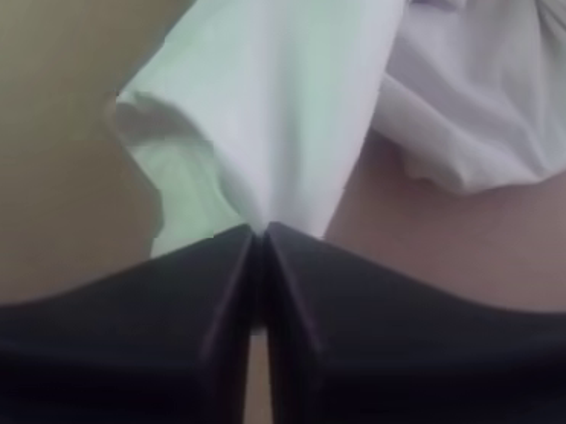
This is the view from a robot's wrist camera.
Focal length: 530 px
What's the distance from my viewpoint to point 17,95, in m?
Somewhere near 0.266 m.
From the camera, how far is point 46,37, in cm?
27.3 cm from the camera.
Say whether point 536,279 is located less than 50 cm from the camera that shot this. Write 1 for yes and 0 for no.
1
